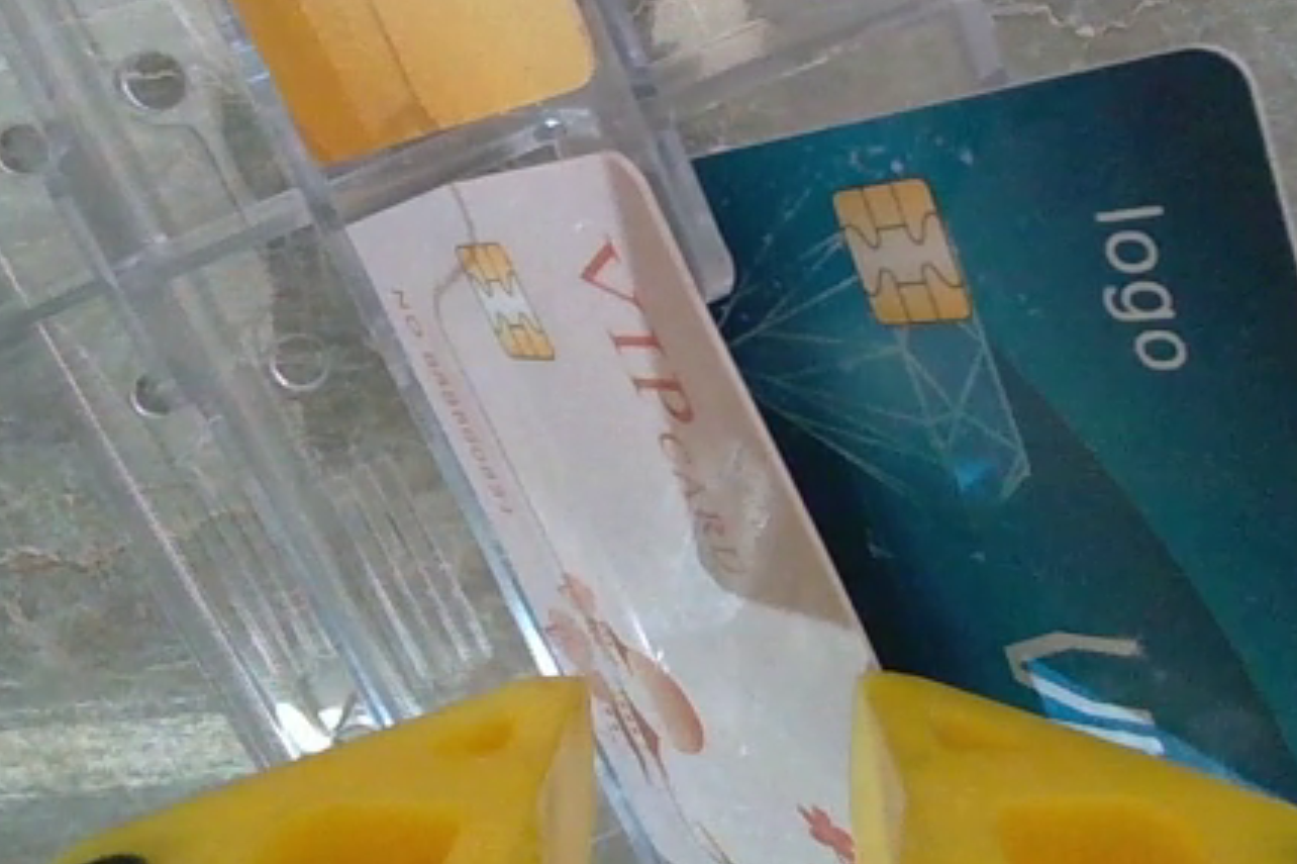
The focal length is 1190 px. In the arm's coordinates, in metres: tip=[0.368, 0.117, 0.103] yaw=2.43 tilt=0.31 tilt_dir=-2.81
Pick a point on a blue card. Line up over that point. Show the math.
Blue card: pixel (1071, 447)
Spot straight below the gripper: (698, 649)
Offset right in the picture ≈ 0.024 m
Offset up in the picture ≈ 0.024 m
Picture right, in the arm's axes = (cos(yaw), sin(yaw)) = (cos(2.43), sin(2.43)) = (-0.757, 0.653)
Picture up, in the arm's axes = (-sin(yaw), cos(yaw)) = (-0.653, -0.757)
Move = offset right × picture right + offset up × picture up = 0.024 × (-0.757, 0.653) + 0.024 × (-0.653, -0.757) = (-0.034, -0.002) m
New position = tip + move = (0.368, 0.117) + (-0.034, -0.002) = (0.334, 0.115) m
Length of the move = √((-0.034)² + (-0.002)²) = 0.034 m
Lined up to begin with (within 0.02 m)? 0.034 ≥ 0.02, so no
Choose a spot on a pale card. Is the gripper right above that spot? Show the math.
Pale card: pixel (598, 447)
Spot straight below the gripper: (698, 649)
Offset right in the picture ≈ -0.008 m
Offset up in the picture ≈ 0.018 m
Picture right, in the arm's axes = (cos(yaw), sin(yaw)) = (cos(2.43), sin(2.43)) = (-0.757, 0.653)
Picture up, in the arm's axes = (-sin(yaw), cos(yaw)) = (-0.653, -0.757)
Move = offset right × picture right + offset up × picture up = -0.008 × (-0.757, 0.653) + 0.018 × (-0.653, -0.757) = (-0.006, -0.019) m
New position = tip + move = (0.368, 0.117) + (-0.006, -0.019) = (0.362, 0.098) m
Length of the move = √((-0.006)² + (-0.019)²) = 0.01992 m
Lined up (within 0.02 m)? 0.01992 < 0.02, so yes
